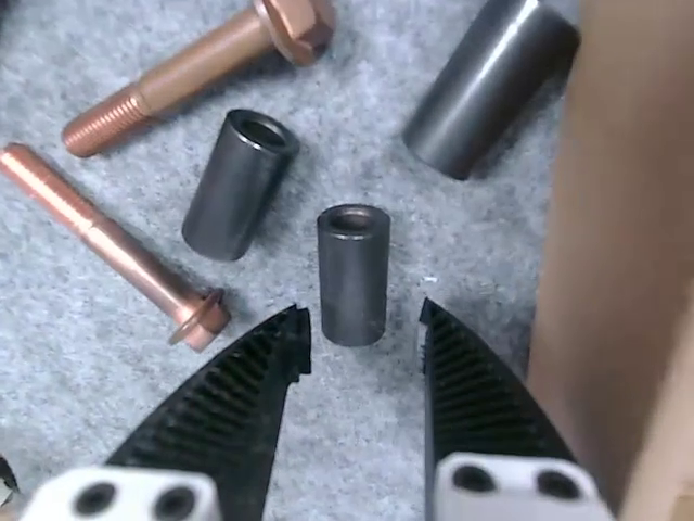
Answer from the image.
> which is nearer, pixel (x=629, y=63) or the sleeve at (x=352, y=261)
Pixel (x=629, y=63)
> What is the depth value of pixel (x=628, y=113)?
7.5 cm
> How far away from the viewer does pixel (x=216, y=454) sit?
8.6 cm
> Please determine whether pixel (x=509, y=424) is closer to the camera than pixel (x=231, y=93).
Yes
